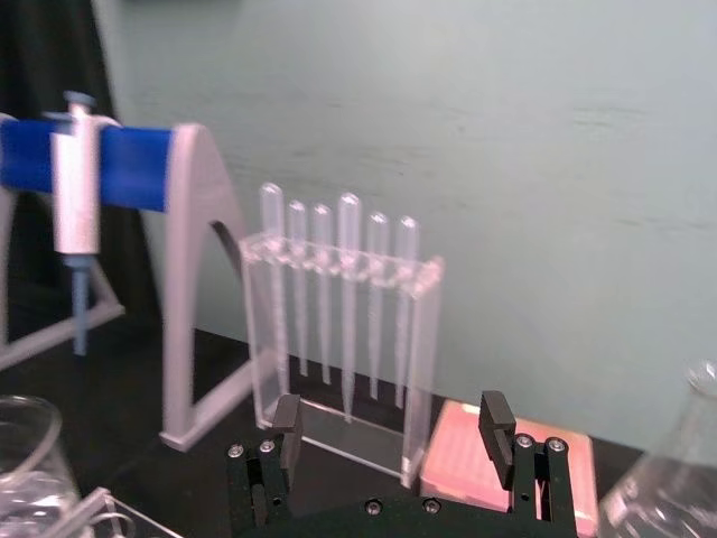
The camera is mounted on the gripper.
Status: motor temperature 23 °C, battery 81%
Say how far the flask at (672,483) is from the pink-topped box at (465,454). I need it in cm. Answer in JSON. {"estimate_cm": 12.8}
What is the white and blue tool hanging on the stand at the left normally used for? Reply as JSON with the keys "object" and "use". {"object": "micropipette", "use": "measuring and transferring small volumes of liquid"}
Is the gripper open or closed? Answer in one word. Open
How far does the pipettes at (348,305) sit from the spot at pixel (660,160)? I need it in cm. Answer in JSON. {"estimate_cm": 47.3}
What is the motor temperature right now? 23 °C
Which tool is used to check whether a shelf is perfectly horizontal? A spirit level
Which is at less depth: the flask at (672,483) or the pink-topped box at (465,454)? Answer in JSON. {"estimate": "flask"}
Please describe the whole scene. Laboratory equipment is set out on a dark surface in front of a pale blue-green wall. A clear rack of plastic droppers stands in the middle, with a hanging tool on a stand to the left and a pink box and clear glassware nearby. Two dark gripper fingers reach in from the bottom.
